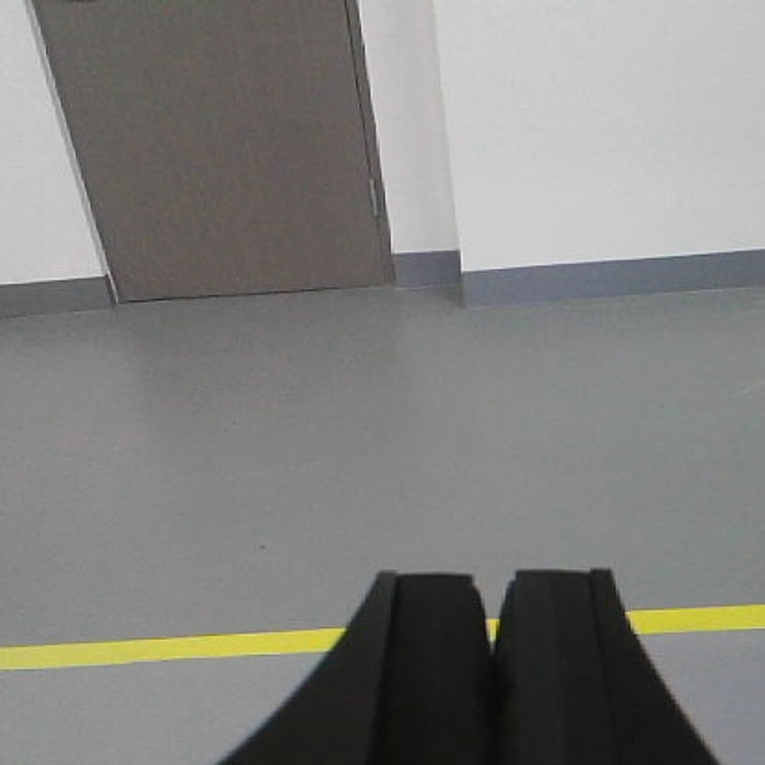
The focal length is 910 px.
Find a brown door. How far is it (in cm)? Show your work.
Location: (223, 148)
Opposite edges: (75, 152), (375, 132)
Size in pixels = √((375 - 75)² + (152 - 132)²) = 301 px
True size ≈ 89.9 cm
Depth = focal length · true size / size in pixels = 910 · 89.9 / 301 = 271.8 cm
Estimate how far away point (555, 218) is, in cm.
255.0
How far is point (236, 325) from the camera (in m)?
2.713
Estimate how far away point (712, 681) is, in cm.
128.9
